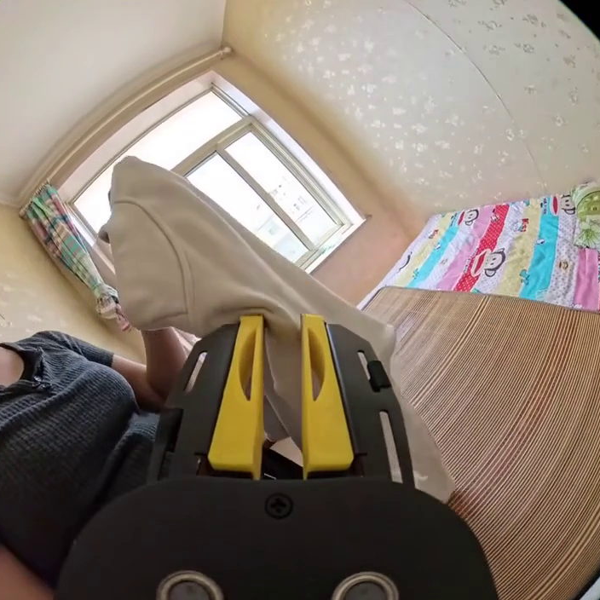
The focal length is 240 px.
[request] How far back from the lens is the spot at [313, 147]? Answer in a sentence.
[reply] The spot at [313, 147] is at a depth of 1751 mm.
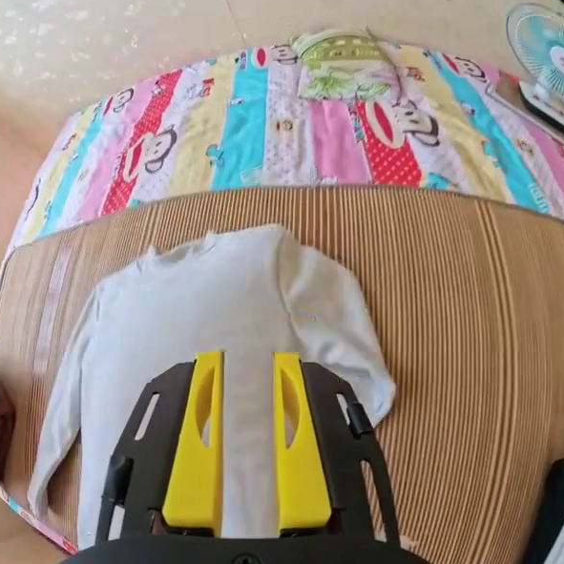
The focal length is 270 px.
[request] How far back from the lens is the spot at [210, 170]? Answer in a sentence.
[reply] The spot at [210, 170] is at a depth of 574 mm.
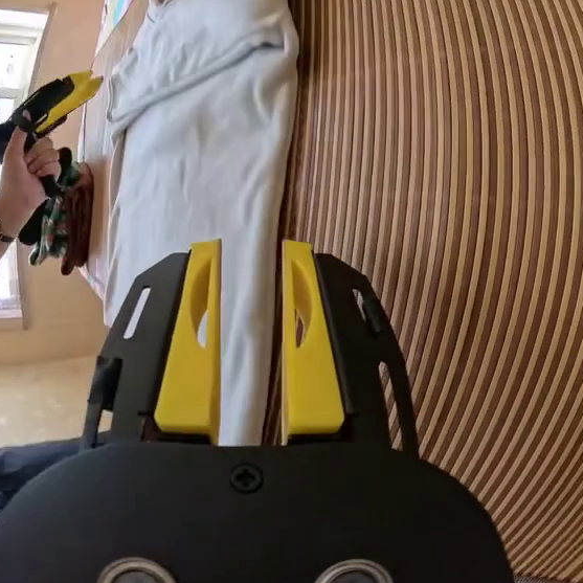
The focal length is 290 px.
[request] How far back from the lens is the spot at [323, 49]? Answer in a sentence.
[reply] The spot at [323, 49] is at a depth of 178 mm.
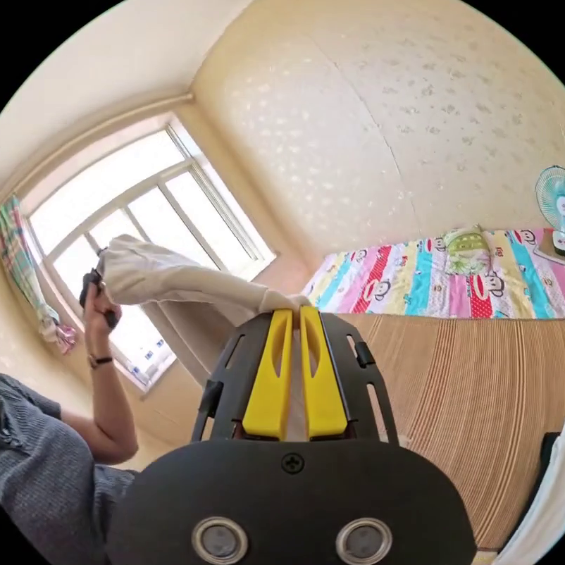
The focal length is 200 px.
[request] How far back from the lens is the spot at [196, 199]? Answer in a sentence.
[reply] The spot at [196, 199] is at a depth of 1804 mm.
